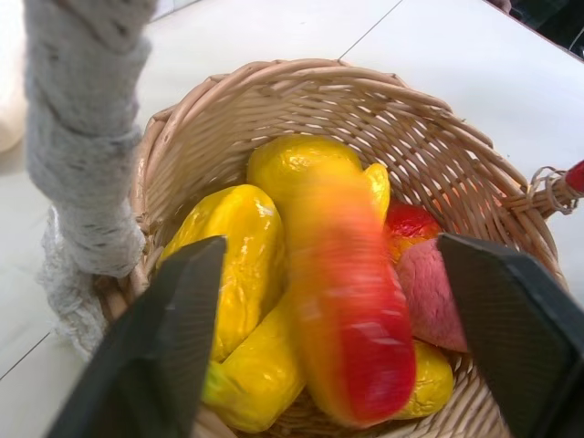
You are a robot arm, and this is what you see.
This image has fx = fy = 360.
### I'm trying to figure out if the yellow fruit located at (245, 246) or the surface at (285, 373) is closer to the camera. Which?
surface at (285, 373)

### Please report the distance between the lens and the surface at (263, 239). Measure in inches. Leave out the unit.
7.3

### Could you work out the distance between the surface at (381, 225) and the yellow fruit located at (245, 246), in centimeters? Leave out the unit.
7.0

